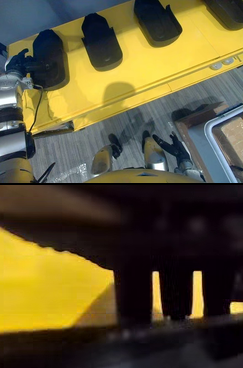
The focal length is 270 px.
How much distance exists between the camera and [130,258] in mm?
71

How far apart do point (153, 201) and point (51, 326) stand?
0.259 ft

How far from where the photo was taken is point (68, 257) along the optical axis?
144 mm

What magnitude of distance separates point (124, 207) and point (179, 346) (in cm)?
2.9

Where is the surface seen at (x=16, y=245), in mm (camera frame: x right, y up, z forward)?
(-41, 12, 130)

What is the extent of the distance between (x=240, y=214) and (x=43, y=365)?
0.138 ft

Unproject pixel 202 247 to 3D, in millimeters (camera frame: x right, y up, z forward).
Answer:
(17, 6, 58)

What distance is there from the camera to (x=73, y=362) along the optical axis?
4.7 centimetres

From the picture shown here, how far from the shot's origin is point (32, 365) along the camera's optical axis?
0.045 metres

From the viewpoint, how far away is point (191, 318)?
0.059m

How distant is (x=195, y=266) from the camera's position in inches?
2.91

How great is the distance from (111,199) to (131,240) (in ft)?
0.034

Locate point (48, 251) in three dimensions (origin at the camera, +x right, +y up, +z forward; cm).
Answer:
(-3.1, 1.0, 13.8)

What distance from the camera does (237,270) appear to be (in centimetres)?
7.0

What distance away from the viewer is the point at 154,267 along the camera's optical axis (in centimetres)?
7.8

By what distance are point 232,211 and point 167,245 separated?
0.016m

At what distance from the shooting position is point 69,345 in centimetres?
4.6
